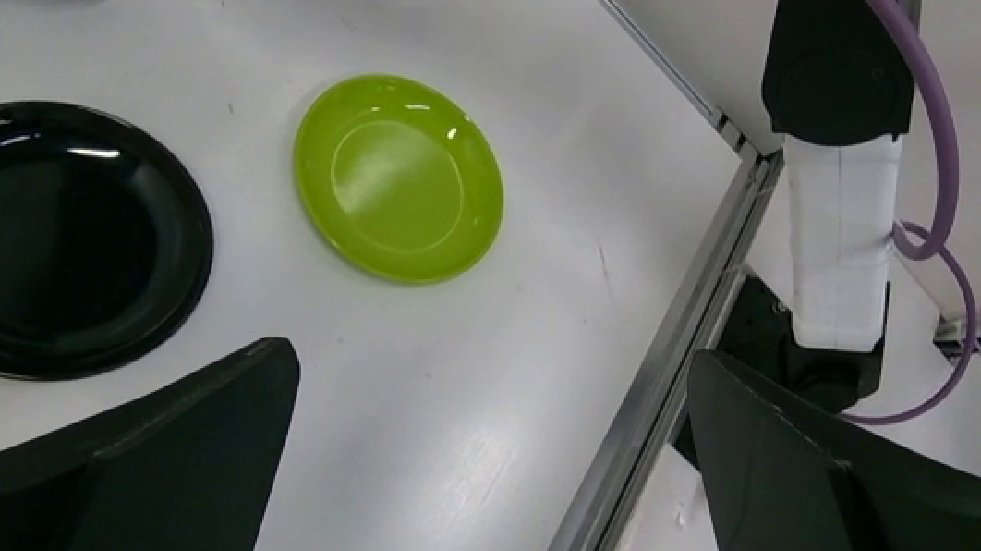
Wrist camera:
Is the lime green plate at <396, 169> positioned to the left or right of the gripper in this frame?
Left
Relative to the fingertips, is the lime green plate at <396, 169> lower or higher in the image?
Higher
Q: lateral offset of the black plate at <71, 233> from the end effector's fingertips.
23.1 cm to the left
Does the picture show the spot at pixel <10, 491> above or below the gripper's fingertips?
Below
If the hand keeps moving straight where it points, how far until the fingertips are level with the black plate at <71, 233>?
17.5 cm
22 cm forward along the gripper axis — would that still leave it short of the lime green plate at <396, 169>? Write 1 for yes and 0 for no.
1
